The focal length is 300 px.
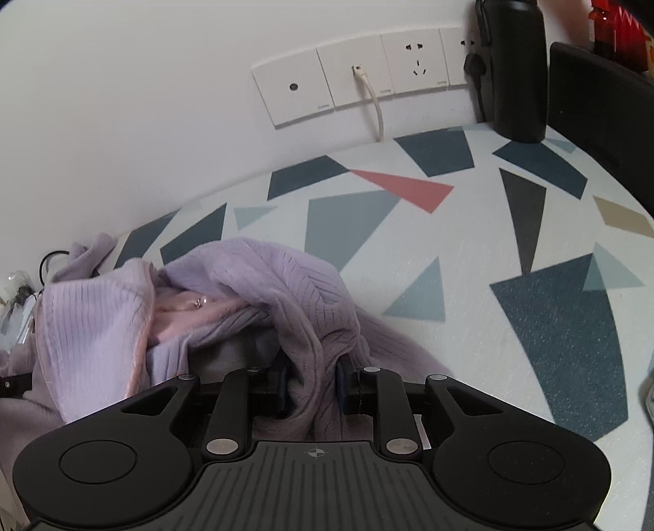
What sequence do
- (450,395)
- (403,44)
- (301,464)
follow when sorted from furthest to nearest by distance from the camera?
(403,44) > (450,395) > (301,464)

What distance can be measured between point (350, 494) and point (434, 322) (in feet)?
0.604

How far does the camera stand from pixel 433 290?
225 millimetres

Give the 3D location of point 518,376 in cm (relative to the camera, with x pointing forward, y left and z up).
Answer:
(16.0, -13.7, -6.2)

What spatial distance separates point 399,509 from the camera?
0.128 feet

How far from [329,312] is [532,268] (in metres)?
0.197

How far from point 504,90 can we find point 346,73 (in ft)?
0.703

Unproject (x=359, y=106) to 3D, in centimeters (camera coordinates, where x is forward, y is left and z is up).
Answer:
(36.9, -6.7, 24.4)

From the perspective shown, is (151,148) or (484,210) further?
(151,148)

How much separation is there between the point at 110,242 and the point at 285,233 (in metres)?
0.349

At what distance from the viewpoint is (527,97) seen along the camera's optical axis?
0.268 meters

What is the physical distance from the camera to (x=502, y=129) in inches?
12.84

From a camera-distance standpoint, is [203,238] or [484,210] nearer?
[484,210]

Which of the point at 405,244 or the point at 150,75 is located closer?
the point at 405,244

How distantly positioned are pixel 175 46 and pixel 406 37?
0.303 metres

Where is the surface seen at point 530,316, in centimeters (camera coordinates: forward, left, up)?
(18.2, -16.2, -2.5)

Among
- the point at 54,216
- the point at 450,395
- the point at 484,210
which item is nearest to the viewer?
the point at 450,395

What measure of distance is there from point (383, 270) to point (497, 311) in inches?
3.98

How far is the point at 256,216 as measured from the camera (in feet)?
1.190

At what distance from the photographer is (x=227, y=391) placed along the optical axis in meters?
0.080

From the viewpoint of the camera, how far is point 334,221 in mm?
312

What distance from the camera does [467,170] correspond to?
0.305m

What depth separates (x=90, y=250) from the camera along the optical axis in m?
0.402
